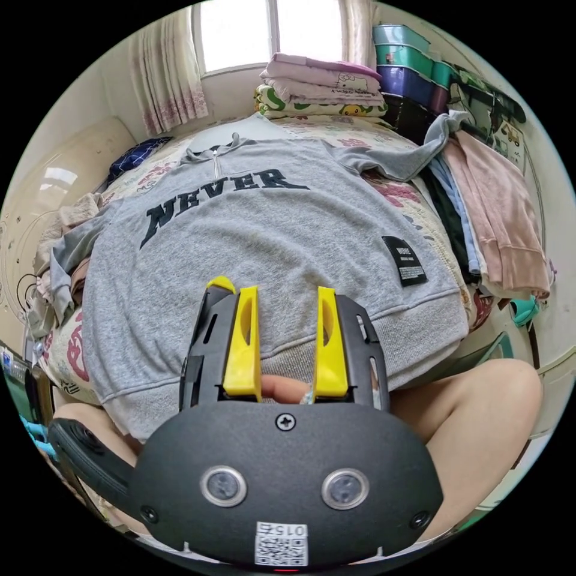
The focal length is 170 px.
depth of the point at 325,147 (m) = 0.476
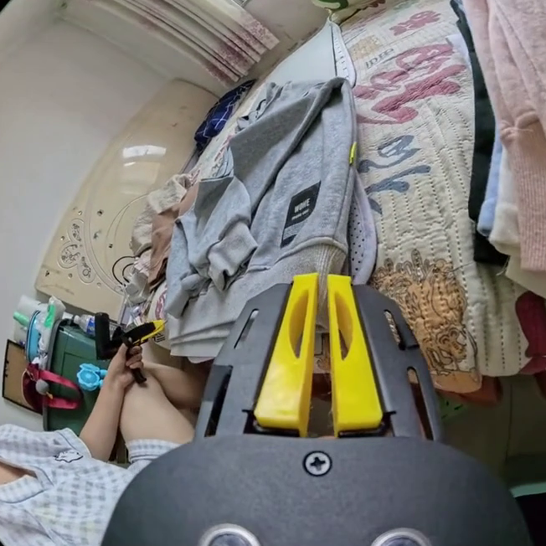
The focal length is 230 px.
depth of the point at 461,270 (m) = 0.157
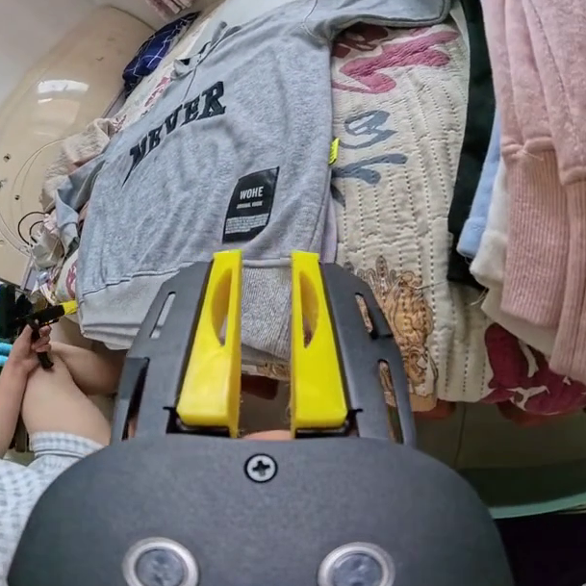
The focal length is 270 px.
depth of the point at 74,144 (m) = 0.961
